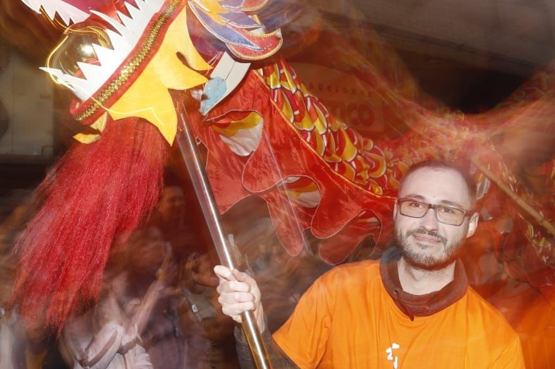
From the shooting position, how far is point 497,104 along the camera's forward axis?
228 cm

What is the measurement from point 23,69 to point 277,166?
354 centimetres

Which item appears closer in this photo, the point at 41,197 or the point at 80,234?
the point at 80,234

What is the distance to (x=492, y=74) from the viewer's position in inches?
92.6

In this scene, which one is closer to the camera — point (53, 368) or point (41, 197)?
point (41, 197)

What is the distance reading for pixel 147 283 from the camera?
261cm

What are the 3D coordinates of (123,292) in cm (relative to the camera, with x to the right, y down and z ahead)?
(-72, 51, 249)

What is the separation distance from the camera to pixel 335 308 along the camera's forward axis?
153cm

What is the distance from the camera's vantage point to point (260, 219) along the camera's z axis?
1.97m

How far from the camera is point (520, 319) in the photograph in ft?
9.13

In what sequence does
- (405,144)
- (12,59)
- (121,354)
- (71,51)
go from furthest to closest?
(12,59) → (121,354) → (405,144) → (71,51)

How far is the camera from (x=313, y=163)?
158cm

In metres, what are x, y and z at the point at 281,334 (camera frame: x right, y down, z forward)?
(0.01, 0.41, 1.50)

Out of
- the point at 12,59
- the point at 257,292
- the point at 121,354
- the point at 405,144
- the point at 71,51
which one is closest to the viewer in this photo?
the point at 71,51

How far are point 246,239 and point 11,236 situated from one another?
1.59 meters

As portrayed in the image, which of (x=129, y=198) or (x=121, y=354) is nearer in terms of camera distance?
(x=129, y=198)

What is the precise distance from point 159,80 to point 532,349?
9.89 feet

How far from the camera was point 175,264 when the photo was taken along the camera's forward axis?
2.73 metres

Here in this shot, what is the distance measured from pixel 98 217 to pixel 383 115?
1083 millimetres

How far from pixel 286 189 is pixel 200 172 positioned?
461mm

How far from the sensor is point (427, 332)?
143 centimetres

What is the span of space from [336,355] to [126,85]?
2.94 ft

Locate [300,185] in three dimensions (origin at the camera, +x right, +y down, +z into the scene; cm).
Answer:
(6, 0, 165)
